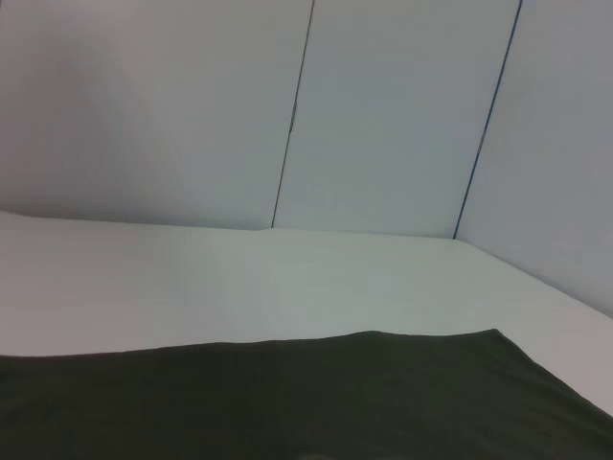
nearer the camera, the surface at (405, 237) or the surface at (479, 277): surface at (479, 277)
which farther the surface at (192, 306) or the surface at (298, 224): surface at (298, 224)
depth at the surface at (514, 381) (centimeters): 57
